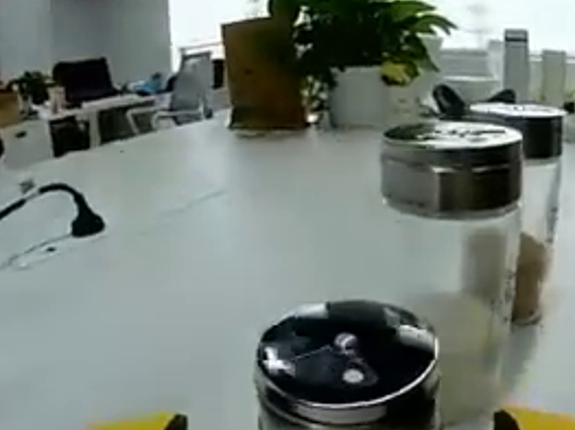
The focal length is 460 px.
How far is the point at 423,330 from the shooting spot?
0.104m

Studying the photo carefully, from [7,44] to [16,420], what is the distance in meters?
5.005

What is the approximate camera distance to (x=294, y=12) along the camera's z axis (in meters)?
0.893

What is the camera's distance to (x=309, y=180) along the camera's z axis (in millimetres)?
571

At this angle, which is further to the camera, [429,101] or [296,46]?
[429,101]

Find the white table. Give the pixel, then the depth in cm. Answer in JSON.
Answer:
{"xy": [178, 210], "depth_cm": 49.6}

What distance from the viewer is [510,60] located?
3.186 ft

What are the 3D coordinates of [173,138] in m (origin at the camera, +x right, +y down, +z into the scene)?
(-0.259, -0.171, 1.010)

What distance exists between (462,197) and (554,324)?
150 millimetres

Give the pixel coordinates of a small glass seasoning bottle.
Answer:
[348, 378]

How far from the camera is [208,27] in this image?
12.043 feet

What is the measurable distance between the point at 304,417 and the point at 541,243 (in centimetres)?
18.3

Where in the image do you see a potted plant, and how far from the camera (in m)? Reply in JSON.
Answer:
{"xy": [353, 36], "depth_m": 0.849}

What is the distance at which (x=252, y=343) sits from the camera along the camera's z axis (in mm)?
251

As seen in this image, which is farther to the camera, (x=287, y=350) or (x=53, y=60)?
(x=53, y=60)

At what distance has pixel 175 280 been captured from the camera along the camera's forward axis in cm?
33.7

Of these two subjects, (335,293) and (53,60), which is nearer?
(335,293)

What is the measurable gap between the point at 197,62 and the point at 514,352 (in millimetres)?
2767

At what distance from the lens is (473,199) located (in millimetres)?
139

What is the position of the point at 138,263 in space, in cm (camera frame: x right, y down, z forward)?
(-12.5, 3.9, 36.9)
